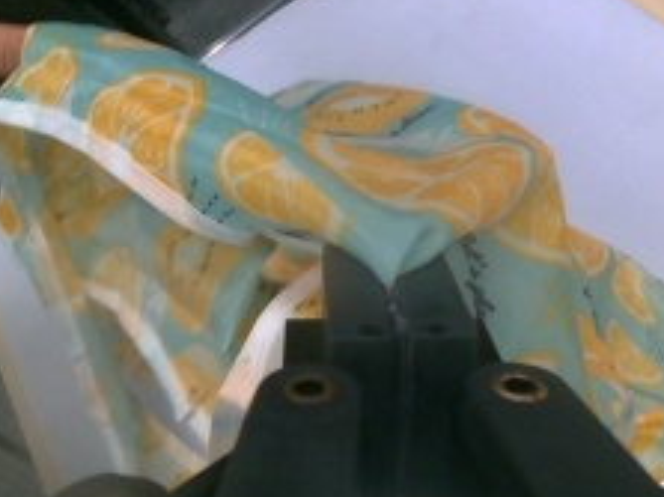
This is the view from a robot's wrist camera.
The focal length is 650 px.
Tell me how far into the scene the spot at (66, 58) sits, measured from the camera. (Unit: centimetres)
Approximately 16.7 centimetres.
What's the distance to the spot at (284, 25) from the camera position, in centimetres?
Approximately 52.3 centimetres.
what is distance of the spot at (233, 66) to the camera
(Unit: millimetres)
Approximately 519 millimetres.
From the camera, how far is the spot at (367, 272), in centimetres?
Approximately 9.9 centimetres.
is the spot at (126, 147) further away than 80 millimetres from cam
Yes.
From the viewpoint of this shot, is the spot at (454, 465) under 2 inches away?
No.
